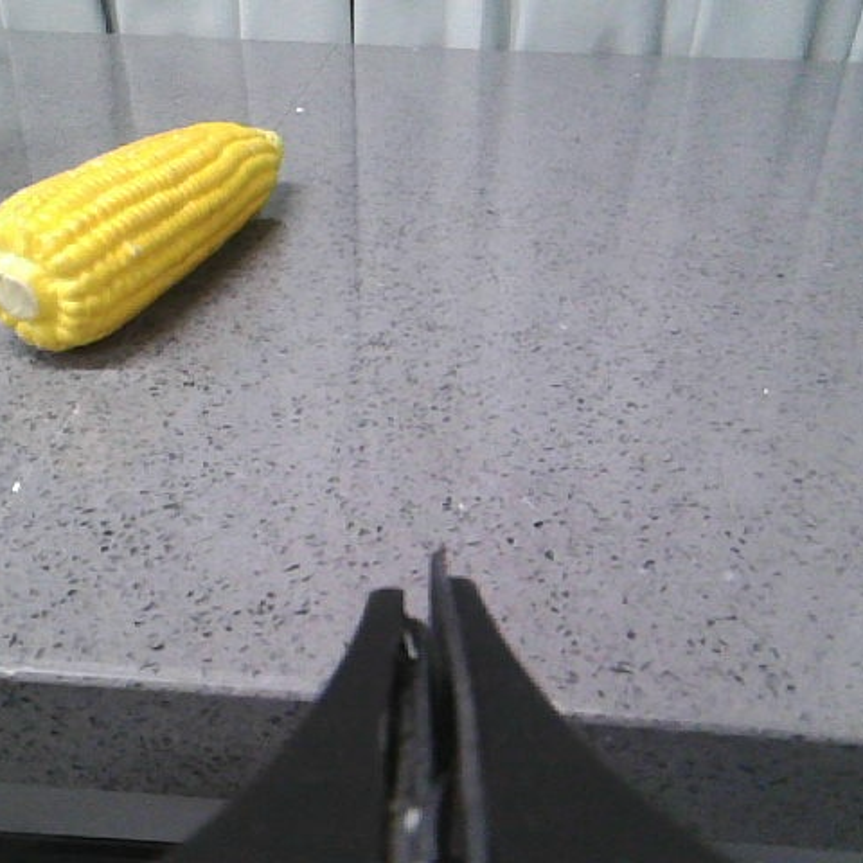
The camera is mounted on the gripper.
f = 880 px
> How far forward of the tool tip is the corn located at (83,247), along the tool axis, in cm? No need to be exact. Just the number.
17
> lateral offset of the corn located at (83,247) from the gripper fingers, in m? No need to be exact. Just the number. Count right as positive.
-0.10
